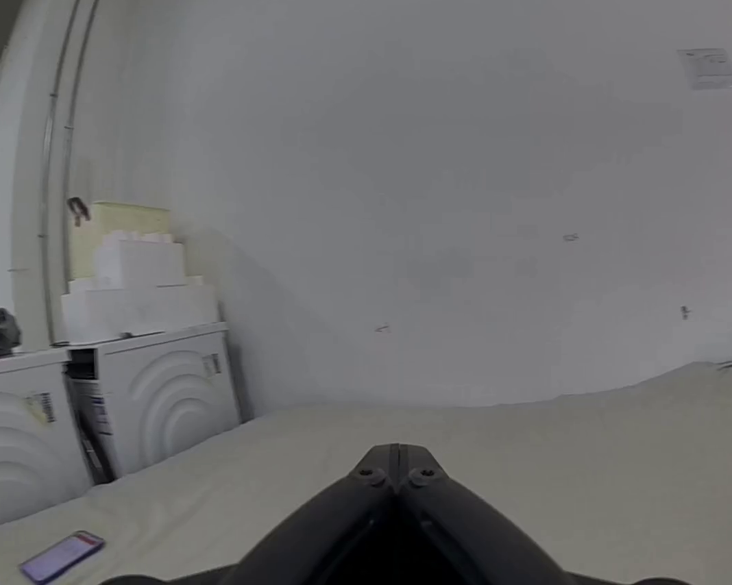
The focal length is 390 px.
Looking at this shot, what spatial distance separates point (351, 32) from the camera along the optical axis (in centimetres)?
130.2

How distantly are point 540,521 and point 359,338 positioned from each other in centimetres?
92.8

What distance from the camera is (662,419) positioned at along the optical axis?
0.656 meters

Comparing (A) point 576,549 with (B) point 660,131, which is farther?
(B) point 660,131

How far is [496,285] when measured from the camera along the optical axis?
1.157 metres

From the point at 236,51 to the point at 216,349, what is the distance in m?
1.323

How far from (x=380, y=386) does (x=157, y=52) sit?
2131 millimetres

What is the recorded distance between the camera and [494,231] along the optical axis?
1.153m

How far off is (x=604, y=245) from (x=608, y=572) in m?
0.961

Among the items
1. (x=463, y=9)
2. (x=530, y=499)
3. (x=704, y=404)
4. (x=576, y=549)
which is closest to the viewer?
(x=576, y=549)

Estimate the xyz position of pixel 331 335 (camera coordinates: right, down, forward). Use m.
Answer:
(-0.124, 0.152, 1.376)

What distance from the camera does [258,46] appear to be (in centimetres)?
146.8

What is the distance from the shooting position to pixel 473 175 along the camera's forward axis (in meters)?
1.168

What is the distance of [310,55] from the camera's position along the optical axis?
4.499ft

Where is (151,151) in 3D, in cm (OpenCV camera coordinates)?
(-111.4, -71.1, 173.2)

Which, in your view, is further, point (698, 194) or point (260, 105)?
point (260, 105)

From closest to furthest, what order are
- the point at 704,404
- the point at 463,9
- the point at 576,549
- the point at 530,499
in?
1. the point at 576,549
2. the point at 530,499
3. the point at 704,404
4. the point at 463,9

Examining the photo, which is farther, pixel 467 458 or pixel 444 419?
pixel 444 419

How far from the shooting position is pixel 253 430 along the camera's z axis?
3.720ft

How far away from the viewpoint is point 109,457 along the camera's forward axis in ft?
2.945

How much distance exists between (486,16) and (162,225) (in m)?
1.473

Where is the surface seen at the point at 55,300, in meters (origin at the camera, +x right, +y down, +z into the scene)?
(-1.449, 0.049, 1.446)

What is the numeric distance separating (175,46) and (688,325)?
261.4 cm
